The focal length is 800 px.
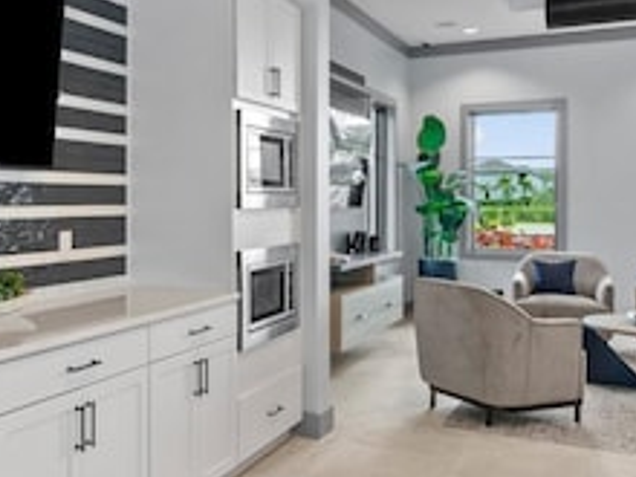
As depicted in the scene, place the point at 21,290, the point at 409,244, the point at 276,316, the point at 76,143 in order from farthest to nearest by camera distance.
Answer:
the point at 409,244
the point at 276,316
the point at 76,143
the point at 21,290

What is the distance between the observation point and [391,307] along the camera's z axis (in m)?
7.53

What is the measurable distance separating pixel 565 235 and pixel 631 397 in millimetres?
3296

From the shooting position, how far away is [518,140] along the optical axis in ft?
29.2

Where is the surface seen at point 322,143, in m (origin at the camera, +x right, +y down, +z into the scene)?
(-0.01, -0.54, 4.48)

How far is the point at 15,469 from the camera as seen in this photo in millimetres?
2269

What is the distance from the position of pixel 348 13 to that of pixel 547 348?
11.9ft

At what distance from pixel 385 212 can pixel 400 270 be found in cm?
87

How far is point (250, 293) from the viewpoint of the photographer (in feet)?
12.5

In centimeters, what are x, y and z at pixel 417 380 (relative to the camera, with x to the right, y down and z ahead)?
(66, 100, 602)

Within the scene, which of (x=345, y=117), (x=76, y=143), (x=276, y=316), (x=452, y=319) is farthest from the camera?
(x=345, y=117)

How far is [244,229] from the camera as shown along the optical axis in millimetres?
3796

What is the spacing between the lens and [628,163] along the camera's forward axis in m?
8.50

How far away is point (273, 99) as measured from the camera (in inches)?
159

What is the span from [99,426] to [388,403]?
2915 mm

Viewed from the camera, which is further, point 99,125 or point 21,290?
point 99,125

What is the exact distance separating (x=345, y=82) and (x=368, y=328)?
80.2 inches

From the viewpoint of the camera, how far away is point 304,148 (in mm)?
4434

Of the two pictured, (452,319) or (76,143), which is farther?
(452,319)

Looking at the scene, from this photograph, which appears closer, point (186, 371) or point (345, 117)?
point (186, 371)

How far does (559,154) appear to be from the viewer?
8752 millimetres

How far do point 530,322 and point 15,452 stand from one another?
321 cm

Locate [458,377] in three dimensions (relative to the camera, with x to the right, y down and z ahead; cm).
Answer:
(77, 80, 495)
